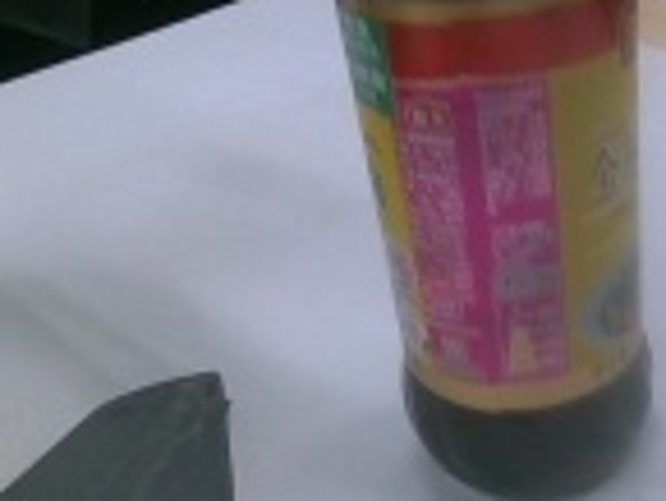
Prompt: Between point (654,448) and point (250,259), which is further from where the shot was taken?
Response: point (250,259)

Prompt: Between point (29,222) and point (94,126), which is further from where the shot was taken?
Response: point (94,126)

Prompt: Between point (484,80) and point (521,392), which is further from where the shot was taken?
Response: point (521,392)

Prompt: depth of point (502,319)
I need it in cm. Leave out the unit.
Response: 21.3

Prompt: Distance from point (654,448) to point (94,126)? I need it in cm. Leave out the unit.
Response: 33.8

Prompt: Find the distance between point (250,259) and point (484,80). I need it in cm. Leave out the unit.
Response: 20.1

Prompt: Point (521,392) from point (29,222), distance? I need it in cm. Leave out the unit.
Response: 26.7

